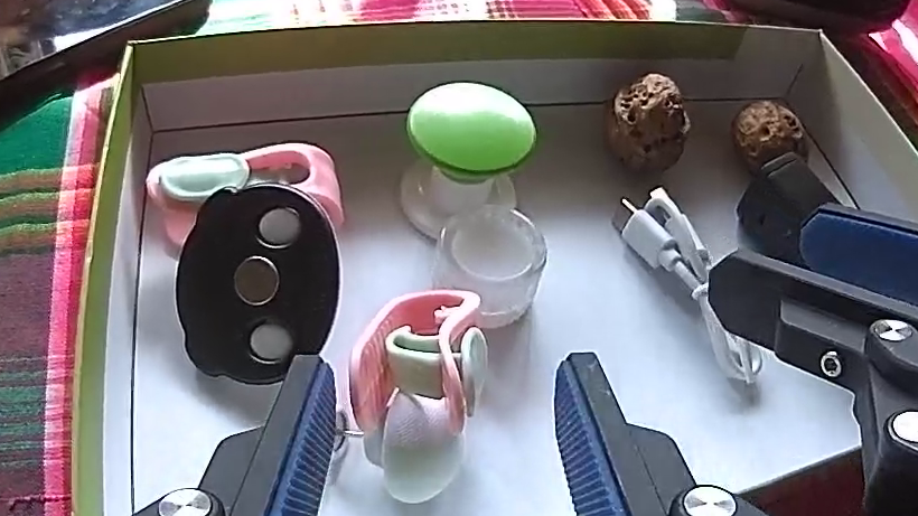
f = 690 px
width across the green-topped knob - 1.3 inches
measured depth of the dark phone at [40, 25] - 8.7 inches
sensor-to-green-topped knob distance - 6.9 inches
